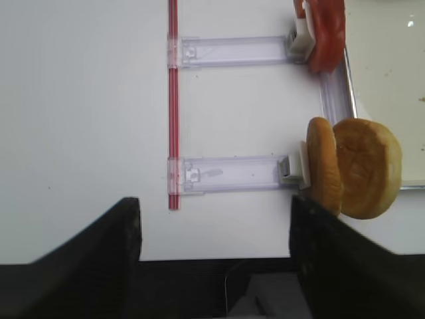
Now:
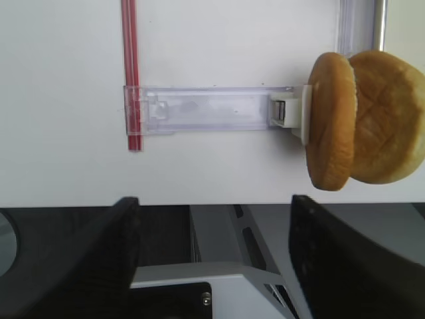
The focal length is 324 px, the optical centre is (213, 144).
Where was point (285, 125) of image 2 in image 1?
[290, 174]
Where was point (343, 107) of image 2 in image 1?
[326, 142]
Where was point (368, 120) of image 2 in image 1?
[355, 166]
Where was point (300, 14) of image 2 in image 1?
[294, 105]
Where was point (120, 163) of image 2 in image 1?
[161, 219]
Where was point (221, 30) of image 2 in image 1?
[238, 117]
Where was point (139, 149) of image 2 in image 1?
[177, 208]
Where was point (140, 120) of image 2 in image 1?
[178, 182]
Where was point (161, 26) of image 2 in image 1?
[195, 117]
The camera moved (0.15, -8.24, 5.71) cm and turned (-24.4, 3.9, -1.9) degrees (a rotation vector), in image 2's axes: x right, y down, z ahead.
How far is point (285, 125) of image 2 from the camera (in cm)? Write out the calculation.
Same point in image 1: (290, 174)
Lens distortion: small
With the camera's turn undone = (290, 174) rotated by (24.4, -3.9, 1.9) degrees = (271, 35)
Shift in y = 35 − 125 = -90 px
Pixels from centre = 35 − 144 = -109 px
Depth = (focal length × move down − pixels from centre × move ahead) ÷ shift = (324 × (-8.24) − (-109) × 5.71) ÷ (-90) = (-2669.76 − (-622.39)) ÷ (-90) = -2047.37 ÷ (-90) = 22.7 cm
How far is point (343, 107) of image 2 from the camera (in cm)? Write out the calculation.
Same point in image 1: (326, 142)
Lens distortion: small
With the camera's turn undone = (326, 142) rotated by (24.4, -3.9, 1.9) degrees = (314, 0)
Shift in y = 0 − 107 = -107 px
Pixels from centre = 0 − 144 = -144 px
Depth = (focal length × move down − pixels from centre × move ahead) ÷ shift = (324 × (-8.24) − (-144) × 5.71) ÷ (-107) = (-2669.76 − (-822.24)) ÷ (-107) = -1847.52 ÷ (-107) = 17.3 cm
